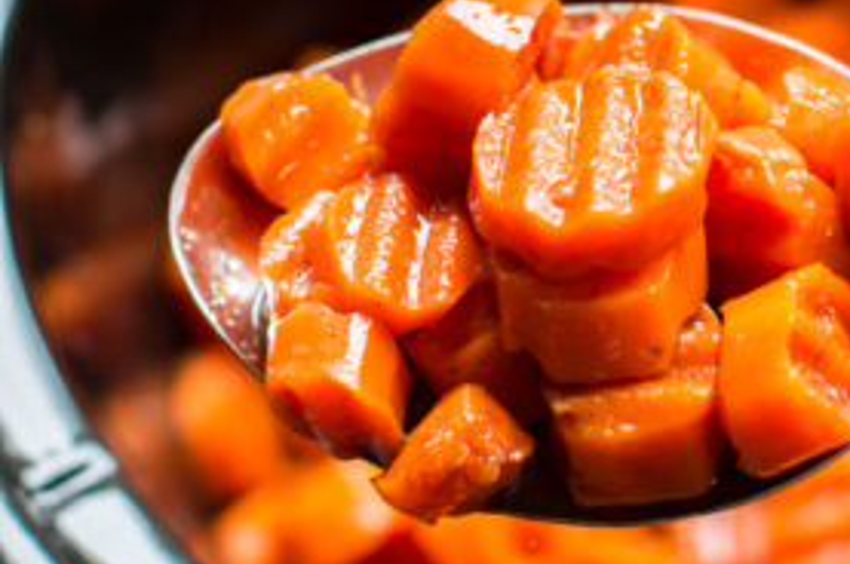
| grip width for the glazed carrot at column 593, row 170 | 2.5 cm |
